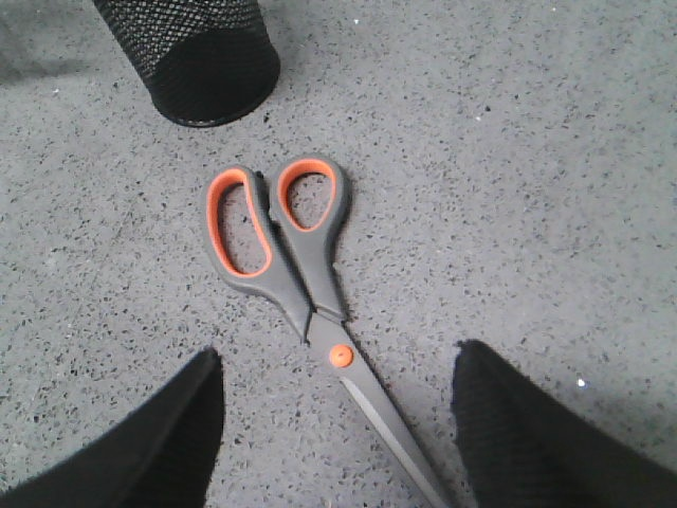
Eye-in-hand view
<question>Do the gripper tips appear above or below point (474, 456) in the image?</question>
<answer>above</answer>
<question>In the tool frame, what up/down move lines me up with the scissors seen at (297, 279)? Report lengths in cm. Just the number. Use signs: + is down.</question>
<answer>3.0</answer>
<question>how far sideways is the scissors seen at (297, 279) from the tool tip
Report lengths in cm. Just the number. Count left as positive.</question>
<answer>2.0</answer>
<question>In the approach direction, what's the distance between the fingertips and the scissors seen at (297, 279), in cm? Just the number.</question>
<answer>12.2</answer>
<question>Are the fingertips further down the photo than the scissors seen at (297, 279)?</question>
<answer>yes</answer>
